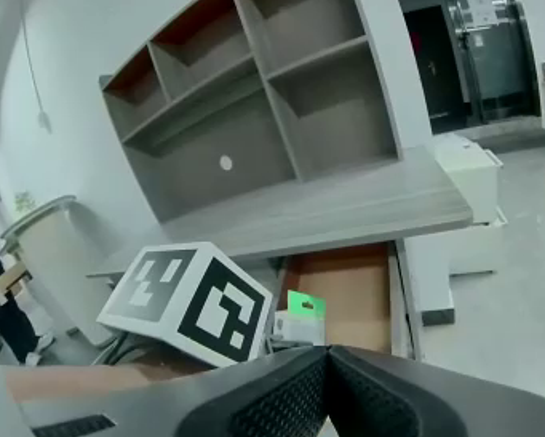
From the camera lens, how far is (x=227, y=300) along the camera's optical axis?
0.14 meters

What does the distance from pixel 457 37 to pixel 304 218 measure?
3.17 meters

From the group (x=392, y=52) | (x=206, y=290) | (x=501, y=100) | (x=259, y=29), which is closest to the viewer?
(x=206, y=290)

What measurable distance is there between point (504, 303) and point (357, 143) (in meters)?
0.86

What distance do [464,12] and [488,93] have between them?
100.7 centimetres

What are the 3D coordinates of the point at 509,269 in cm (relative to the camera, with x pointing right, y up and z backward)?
(103.9, -23.5, -73.4)

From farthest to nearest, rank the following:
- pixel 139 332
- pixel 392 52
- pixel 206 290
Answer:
1. pixel 392 52
2. pixel 206 290
3. pixel 139 332

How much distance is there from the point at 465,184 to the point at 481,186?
0.07m

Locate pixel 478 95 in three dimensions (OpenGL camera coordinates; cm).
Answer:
(229.8, 149.9, -196.2)

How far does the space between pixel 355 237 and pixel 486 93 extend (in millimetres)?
3220

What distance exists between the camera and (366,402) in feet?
0.23

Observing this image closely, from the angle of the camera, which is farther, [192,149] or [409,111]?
[192,149]

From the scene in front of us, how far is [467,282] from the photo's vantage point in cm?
81.3

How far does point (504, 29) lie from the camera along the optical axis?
4.873 ft

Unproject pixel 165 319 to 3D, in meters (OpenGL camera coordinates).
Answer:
(-0.055, -0.049, -0.117)

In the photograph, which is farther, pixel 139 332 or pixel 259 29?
pixel 259 29

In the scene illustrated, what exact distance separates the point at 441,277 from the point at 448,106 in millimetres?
2631

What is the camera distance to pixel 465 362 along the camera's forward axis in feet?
1.82

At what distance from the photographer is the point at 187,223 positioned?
74.6 centimetres

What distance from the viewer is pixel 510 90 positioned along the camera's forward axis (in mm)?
1734

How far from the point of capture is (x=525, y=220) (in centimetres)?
90.6

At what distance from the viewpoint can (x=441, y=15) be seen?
1.79 meters

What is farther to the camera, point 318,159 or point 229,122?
point 229,122
